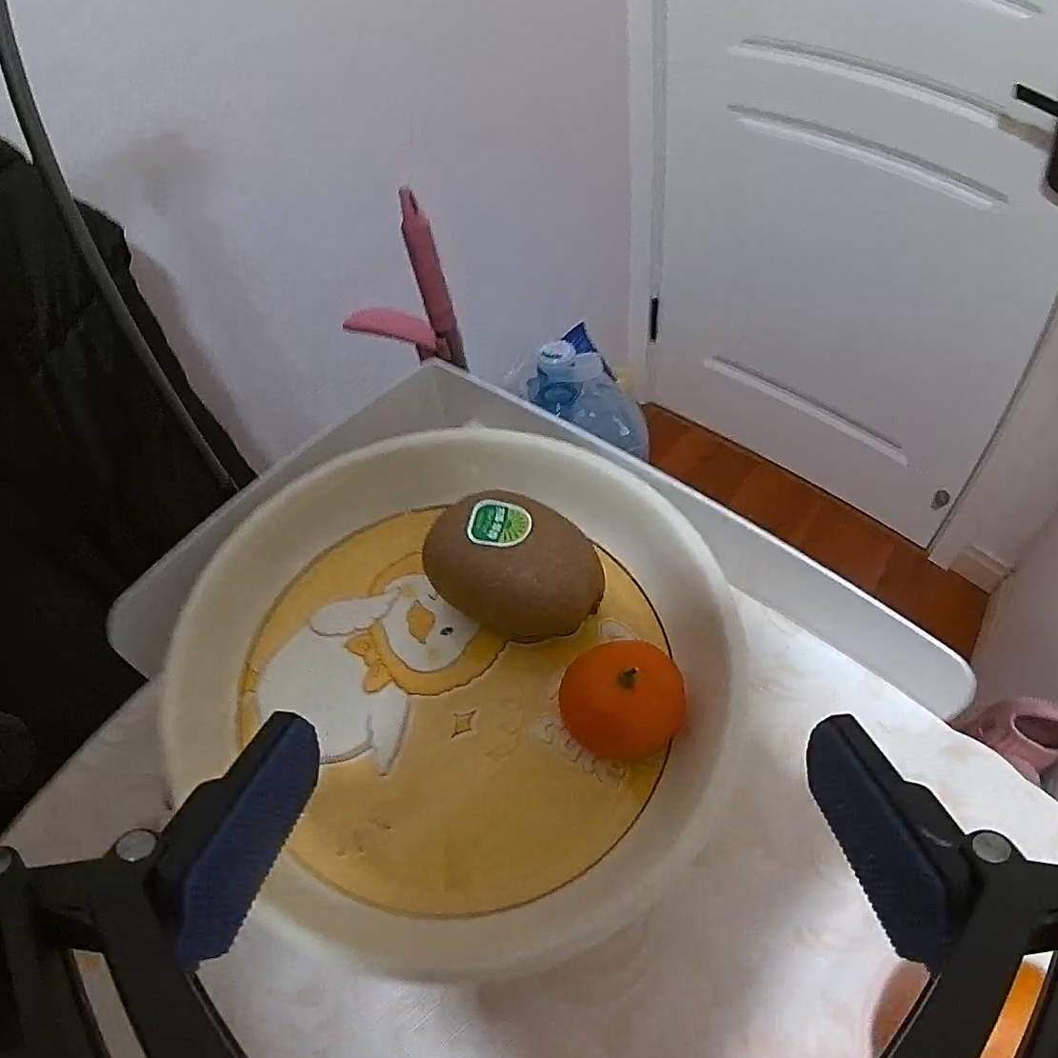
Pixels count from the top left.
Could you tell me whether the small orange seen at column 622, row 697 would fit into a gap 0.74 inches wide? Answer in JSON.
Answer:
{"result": false}
